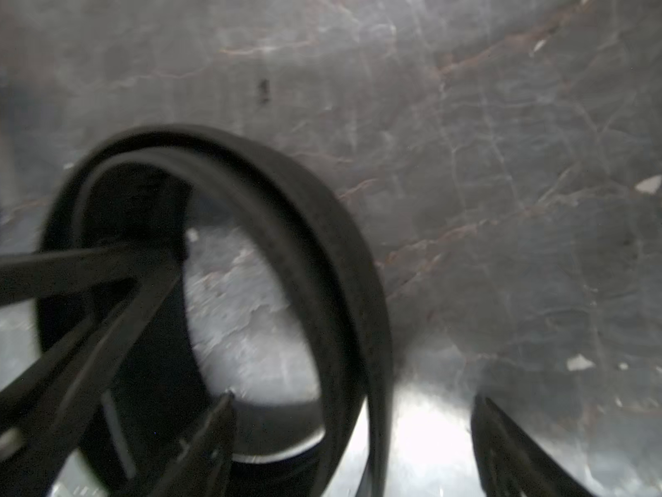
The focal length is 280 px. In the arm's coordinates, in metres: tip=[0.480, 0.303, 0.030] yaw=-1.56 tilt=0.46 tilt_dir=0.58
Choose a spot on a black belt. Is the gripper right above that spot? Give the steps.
Black belt: at (122, 201)
Going straight down, the gripper lands at: (371, 387)
Error right in the image ≈ -0.087 m
Error up in the image ≈ 0.066 m
Image right, in the arm's axes = (cos(yaw), sin(yaw)) = (cos(-1.56), sin(-1.56)) = (0.011, -1.000)
Image up, in the arm's axes = (-sin(yaw), cos(yaw)) = (1.000, 0.011)
Move = error right × image right + error up × image up = -0.087 × (0.011, -1.000) + 0.066 × (1.000, 0.011) = (0.065, 0.088) m
New position = tip + move = (0.480, 0.303) + (0.065, 0.088) = (0.545, 0.391) m
Distance to move = √(0.065² + 0.088²) = 0.109 m
Lined up (within 0.02 m)? 0.109 ≥ 0.02, so no
